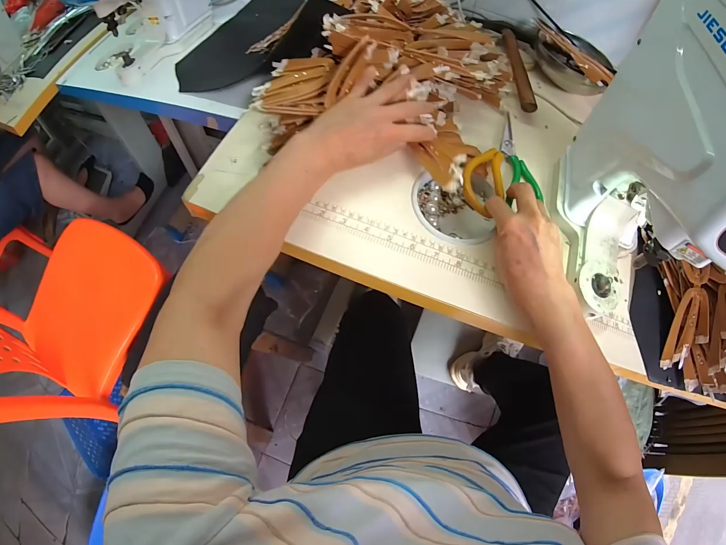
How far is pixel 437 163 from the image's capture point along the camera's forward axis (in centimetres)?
37.9

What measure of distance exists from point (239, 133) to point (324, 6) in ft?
0.643

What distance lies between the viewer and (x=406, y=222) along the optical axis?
1.240 feet

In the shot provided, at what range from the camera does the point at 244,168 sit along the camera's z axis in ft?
1.308

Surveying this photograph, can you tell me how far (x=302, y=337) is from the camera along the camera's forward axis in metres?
1.043

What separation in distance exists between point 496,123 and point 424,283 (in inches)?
10.13

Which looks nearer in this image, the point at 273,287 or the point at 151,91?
the point at 151,91

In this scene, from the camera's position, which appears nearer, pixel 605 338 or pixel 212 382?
pixel 212 382

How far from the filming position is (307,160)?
0.320 meters

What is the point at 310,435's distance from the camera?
1.666 ft

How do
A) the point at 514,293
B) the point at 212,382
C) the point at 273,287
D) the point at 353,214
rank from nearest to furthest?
the point at 212,382, the point at 514,293, the point at 353,214, the point at 273,287

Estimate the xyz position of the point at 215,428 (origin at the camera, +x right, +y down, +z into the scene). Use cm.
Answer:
(-8.9, 9.4, 18.7)

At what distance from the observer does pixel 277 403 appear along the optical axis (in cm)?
99.7

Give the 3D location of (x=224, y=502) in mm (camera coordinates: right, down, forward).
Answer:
(-75, 124, 152)

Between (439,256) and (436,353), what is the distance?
0.701 meters

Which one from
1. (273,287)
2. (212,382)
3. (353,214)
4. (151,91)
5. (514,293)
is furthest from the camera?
(273,287)

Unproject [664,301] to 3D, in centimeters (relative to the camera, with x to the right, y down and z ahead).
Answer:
(38.5, 4.4, 33.8)

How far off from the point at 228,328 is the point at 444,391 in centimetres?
89.7

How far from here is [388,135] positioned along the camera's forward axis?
356 millimetres

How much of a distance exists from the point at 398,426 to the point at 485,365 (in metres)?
0.442

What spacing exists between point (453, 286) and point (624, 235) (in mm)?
232

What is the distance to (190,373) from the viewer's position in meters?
0.204

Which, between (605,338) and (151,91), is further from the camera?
(151,91)
